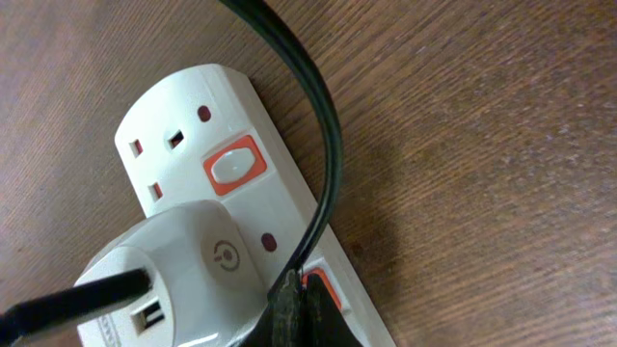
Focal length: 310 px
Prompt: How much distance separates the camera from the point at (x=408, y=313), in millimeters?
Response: 116 millimeters

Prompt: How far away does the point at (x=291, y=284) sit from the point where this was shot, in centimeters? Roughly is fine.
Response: 8 centimeters

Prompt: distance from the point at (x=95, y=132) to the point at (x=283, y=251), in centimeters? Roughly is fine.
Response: 17 centimeters

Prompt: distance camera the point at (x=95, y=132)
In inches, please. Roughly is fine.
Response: 8 inches

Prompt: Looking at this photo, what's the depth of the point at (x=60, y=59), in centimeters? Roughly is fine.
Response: 22 centimeters

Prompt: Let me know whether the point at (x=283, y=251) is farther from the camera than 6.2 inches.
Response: No

